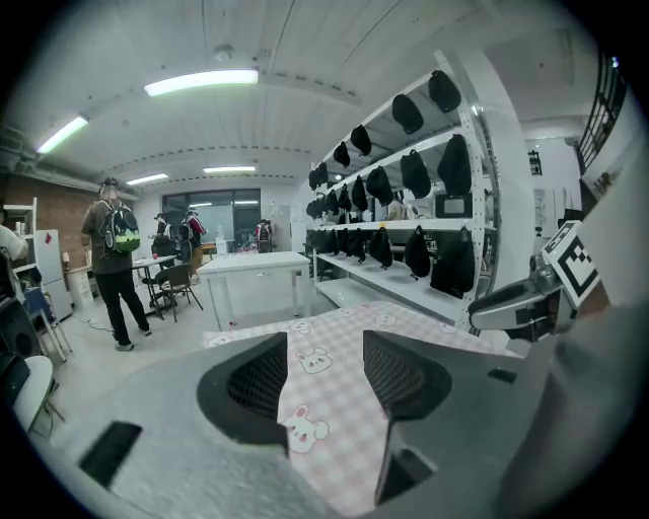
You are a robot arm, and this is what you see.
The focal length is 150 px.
* **true distance the spot at pixel (295, 238) to the spot at pixel (260, 286):** 214 cm
* **true distance the spot at pixel (263, 297) to the spot at pixel (253, 284):** 67 cm
* **true distance the spot at pixel (322, 236) to the spot at pixel (227, 154):** 276 cm
* **the spot at pixel (227, 154) depth value:** 245 cm
* **the spot at pixel (253, 284) depth value:** 268 cm
